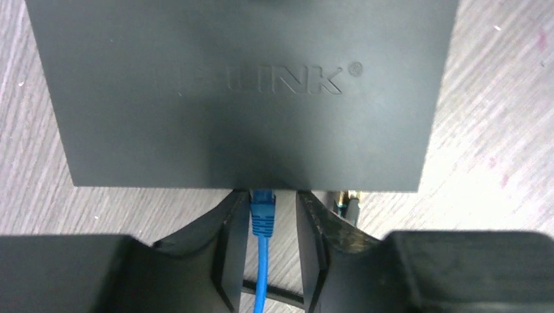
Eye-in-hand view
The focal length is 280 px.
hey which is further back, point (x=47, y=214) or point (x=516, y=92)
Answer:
Point (x=47, y=214)
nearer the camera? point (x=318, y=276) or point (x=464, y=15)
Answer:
Point (x=318, y=276)
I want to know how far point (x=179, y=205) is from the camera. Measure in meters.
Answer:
Roughly 0.160m
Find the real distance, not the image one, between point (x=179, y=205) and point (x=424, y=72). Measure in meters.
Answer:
Roughly 0.138m
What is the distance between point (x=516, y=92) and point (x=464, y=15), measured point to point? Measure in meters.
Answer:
Roughly 0.048m
